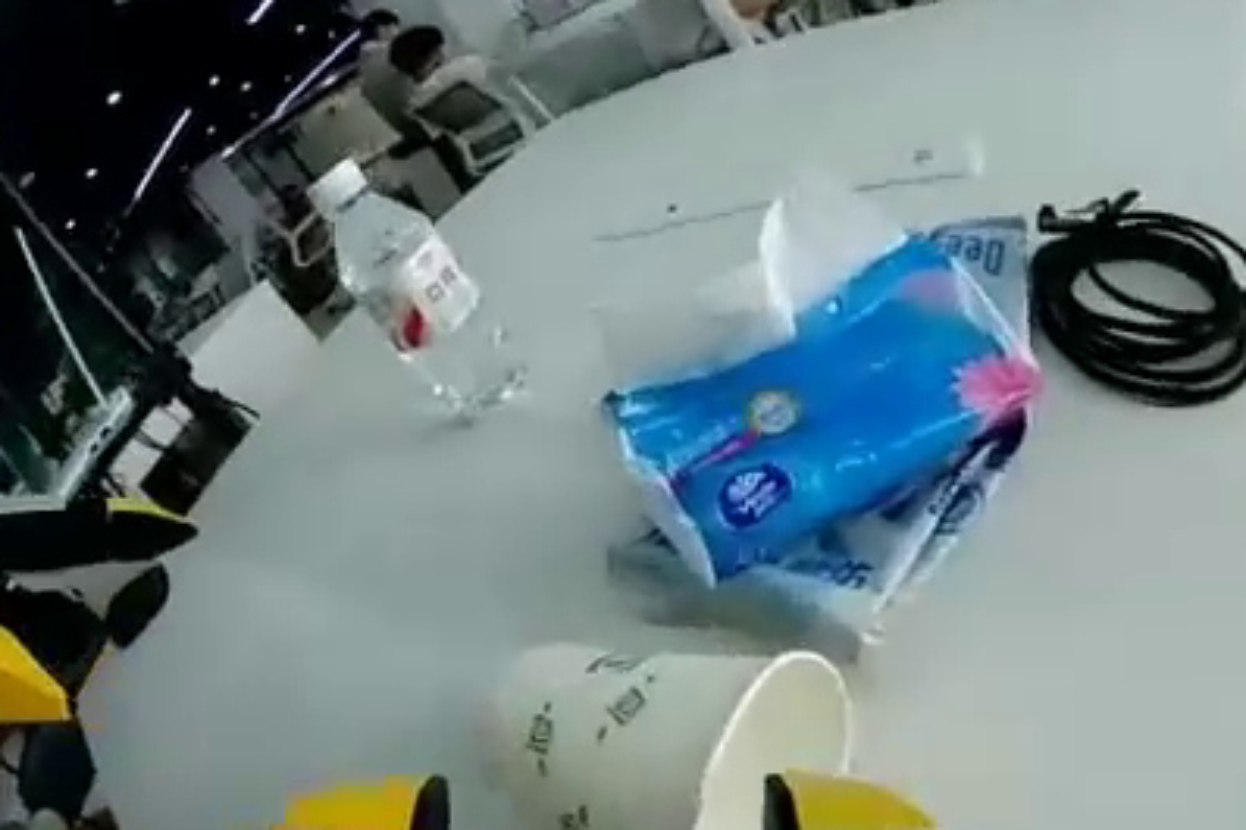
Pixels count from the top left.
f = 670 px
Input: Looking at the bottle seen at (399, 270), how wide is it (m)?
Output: 0.058
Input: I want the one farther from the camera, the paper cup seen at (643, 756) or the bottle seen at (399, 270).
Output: bottle
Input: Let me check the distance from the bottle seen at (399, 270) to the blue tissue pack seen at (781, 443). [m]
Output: 0.246
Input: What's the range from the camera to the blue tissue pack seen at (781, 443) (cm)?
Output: 20.4
